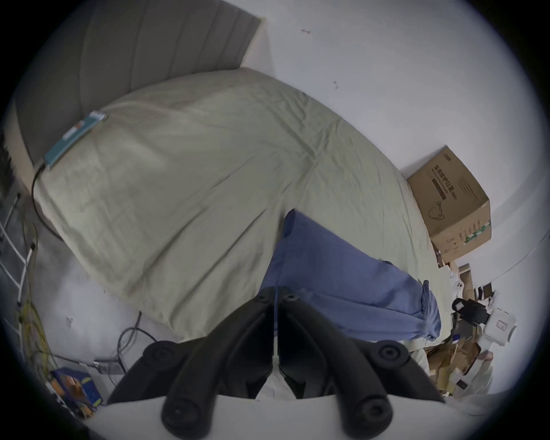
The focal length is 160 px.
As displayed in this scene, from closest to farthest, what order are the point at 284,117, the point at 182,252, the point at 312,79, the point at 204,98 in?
the point at 182,252 → the point at 204,98 → the point at 284,117 → the point at 312,79

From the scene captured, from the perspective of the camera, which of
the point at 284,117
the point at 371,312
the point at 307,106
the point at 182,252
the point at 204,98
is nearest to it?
the point at 182,252

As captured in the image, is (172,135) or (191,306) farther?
(172,135)

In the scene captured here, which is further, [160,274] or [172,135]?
[172,135]

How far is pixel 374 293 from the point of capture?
0.802 ft

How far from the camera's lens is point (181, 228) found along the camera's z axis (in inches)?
6.38

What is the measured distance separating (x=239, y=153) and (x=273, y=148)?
0.274ft

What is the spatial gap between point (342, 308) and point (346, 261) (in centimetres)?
7.8

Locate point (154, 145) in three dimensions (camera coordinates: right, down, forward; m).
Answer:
(-0.189, -0.119, 0.192)

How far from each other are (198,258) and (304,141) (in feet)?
1.25

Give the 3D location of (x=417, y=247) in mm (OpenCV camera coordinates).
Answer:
(565, 104, 480)

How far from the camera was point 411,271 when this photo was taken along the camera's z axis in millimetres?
370

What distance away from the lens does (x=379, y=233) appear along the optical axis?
0.35 metres

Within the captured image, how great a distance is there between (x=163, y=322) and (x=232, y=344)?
11.3cm

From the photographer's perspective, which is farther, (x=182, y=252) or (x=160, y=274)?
(x=182, y=252)

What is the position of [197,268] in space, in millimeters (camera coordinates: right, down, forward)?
(-79, 49, 151)

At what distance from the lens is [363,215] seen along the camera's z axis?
1.155 feet

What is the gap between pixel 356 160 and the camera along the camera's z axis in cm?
52.1

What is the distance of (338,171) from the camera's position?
0.40 metres

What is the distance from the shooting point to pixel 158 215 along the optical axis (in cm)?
15.4

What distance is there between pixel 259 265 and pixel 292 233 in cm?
6.7

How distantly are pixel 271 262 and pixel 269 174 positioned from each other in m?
0.15

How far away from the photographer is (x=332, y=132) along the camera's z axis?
55.9 centimetres
